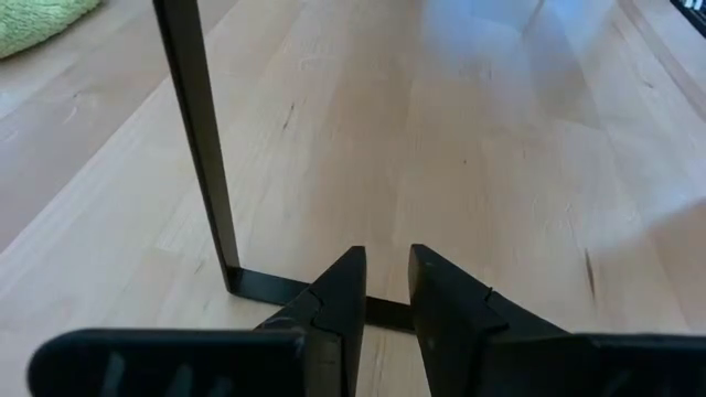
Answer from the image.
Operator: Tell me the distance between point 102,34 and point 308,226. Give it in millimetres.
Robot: approximately 187 millimetres
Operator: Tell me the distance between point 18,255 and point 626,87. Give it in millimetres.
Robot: approximately 407 millimetres
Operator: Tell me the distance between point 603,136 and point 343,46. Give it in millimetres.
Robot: approximately 195 millimetres
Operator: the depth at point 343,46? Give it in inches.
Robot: approximately 10.2 inches
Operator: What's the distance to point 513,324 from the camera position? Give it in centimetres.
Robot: approximately 6.2 centimetres
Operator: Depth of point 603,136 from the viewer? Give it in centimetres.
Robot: approximately 24.9 centimetres
